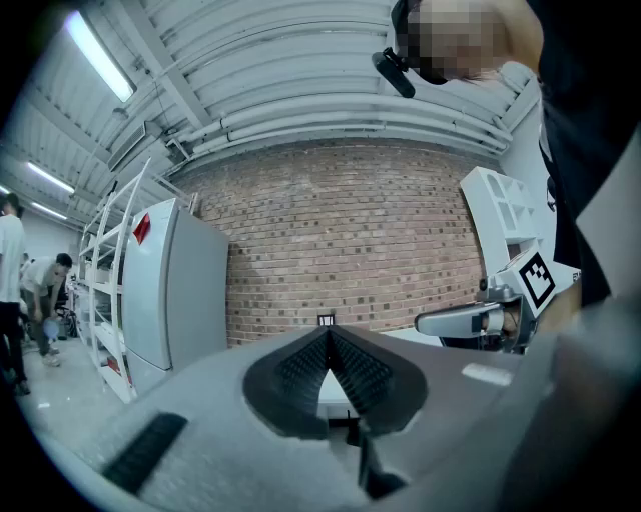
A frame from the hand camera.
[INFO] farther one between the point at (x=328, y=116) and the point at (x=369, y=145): The point at (x=369, y=145).
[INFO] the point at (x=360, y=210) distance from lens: 113.2 centimetres.
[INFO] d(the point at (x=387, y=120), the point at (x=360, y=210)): 97.7 centimetres.
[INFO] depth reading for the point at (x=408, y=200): 112.2 centimetres.
